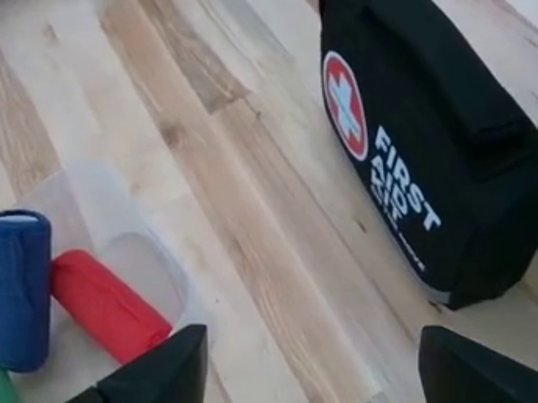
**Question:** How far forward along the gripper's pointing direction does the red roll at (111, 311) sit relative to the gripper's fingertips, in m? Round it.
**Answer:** 0.19 m from the fingertips.

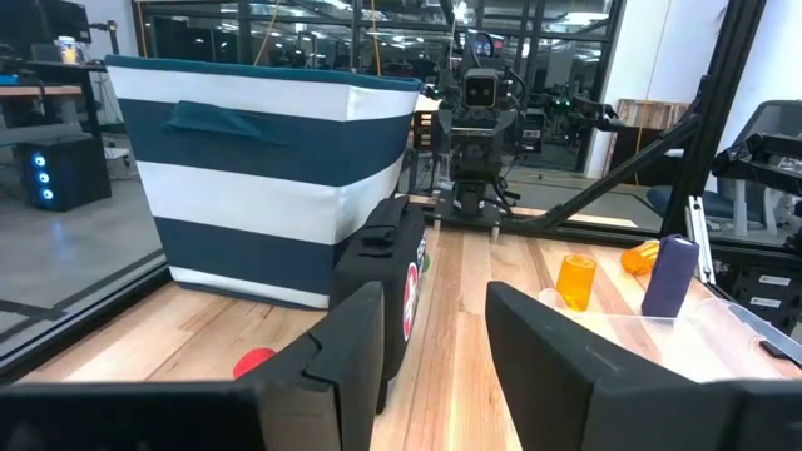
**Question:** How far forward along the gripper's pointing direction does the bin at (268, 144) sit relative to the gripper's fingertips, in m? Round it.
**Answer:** 0.31 m from the fingertips.

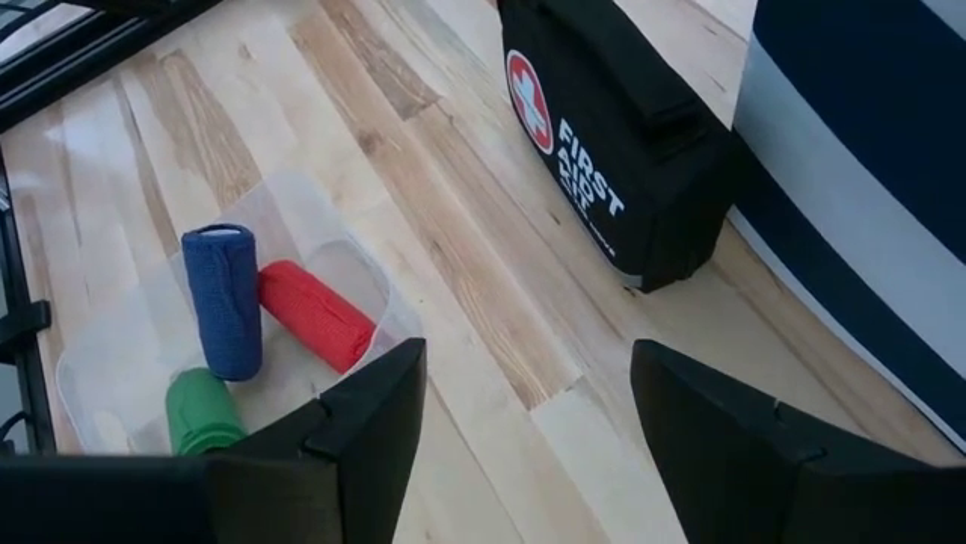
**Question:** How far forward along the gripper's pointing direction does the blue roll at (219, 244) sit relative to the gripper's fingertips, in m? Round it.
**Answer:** 0.19 m from the fingertips.

